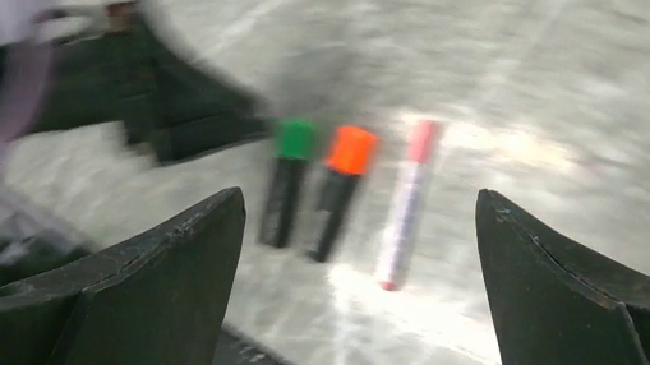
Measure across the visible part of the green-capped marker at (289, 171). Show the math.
Physical size ≈ 10.4 cm
Edges: (275, 246), (299, 120)
Size in the image = √((299 − 275)² + (246 − 120)²) = 128 px
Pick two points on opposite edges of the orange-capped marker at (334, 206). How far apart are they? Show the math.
Physical size ≈ 10.5 cm
Edges: (316, 260), (360, 129)
Size in the image = √((360 − 316)² + (260 − 129)²) = 138 px
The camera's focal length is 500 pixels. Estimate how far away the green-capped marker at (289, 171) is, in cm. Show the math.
Depth = focal length × physical size ÷ size in the image = 500 × 10.4 ÷ 128 = 40.6 cm
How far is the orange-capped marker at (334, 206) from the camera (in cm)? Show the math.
Depth = focal length × physical size ÷ size in the image = 500 × 10.5 ÷ 138 = 38.0 cm
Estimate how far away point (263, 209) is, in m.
0.42
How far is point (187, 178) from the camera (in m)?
0.49
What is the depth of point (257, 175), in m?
0.44
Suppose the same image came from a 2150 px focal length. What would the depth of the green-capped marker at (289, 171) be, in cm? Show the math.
Depth = focal length × physical size ÷ size in the image = 2150 × 10.4 ÷ 128 = 174.7 cm
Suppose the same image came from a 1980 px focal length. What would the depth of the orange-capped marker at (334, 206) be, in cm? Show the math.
Depth = focal length × physical size ÷ size in the image = 1980 × 10.5 ÷ 138 = 150.7 cm
